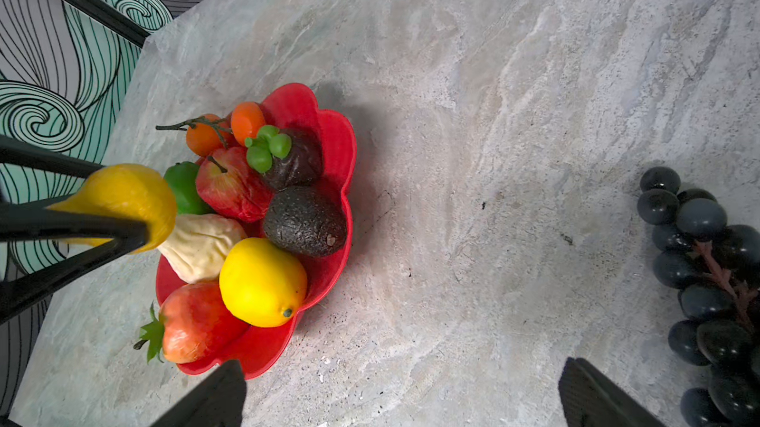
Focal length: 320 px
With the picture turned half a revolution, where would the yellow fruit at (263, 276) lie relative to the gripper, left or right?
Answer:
right
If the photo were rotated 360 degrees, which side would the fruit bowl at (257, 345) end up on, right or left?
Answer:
left
